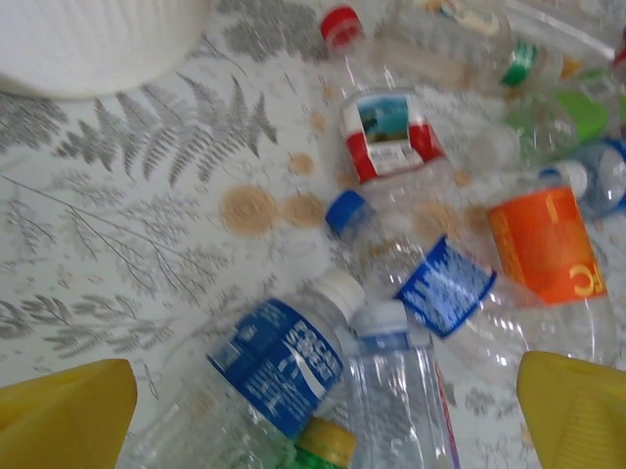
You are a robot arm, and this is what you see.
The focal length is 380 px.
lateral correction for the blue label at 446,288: right
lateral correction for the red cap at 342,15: right
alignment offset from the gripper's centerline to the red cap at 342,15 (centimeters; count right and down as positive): 1.8, -9.8
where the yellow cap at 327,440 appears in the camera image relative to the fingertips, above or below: below
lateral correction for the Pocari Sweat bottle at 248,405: left
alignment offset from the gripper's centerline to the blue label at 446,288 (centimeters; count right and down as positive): 7.4, 5.3
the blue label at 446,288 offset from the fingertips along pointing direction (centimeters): 11.7
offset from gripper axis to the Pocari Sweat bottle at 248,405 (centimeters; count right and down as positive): -3.3, 7.6
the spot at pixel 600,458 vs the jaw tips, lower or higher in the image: lower
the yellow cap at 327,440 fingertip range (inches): 4.8
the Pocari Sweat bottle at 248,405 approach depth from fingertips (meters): 0.055
